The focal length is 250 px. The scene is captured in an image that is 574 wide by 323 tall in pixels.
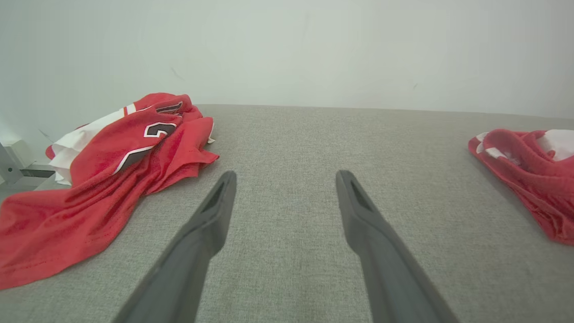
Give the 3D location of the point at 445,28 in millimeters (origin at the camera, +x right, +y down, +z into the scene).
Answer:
(347, -292, 544)

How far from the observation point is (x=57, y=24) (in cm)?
56.8

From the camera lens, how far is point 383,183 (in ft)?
0.854

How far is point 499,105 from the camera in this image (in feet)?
2.033

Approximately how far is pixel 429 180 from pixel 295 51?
44.1 cm

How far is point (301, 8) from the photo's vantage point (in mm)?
540

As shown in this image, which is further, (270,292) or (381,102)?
(381,102)

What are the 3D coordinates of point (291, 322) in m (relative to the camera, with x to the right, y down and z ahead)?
(0.003, 0.108, 0.160)

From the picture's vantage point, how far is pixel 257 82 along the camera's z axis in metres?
0.621

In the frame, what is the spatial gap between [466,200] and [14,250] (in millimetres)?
407

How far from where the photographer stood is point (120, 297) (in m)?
0.172

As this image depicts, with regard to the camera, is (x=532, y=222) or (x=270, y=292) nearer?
(x=270, y=292)

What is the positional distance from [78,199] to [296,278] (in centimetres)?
20.0

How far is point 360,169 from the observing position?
0.280 m

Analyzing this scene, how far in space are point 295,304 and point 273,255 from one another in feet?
0.134

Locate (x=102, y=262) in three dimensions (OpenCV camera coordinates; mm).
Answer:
(-152, 83, 193)

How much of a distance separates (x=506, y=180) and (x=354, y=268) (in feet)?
0.642

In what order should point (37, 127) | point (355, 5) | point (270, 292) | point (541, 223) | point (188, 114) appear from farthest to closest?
point (37, 127)
point (355, 5)
point (188, 114)
point (541, 223)
point (270, 292)

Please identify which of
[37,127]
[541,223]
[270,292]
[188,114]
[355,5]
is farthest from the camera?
[37,127]

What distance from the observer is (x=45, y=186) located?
11.69 inches

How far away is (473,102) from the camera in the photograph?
2.035ft

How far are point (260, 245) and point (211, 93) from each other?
0.527 metres

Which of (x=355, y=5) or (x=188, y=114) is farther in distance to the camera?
(x=355, y=5)
